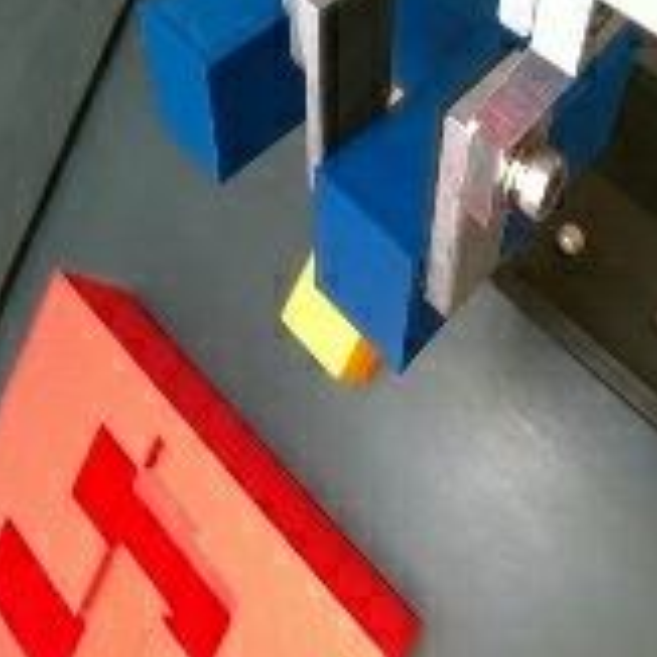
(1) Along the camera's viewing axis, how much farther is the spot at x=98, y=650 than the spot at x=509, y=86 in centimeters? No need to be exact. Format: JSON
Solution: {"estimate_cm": 21}
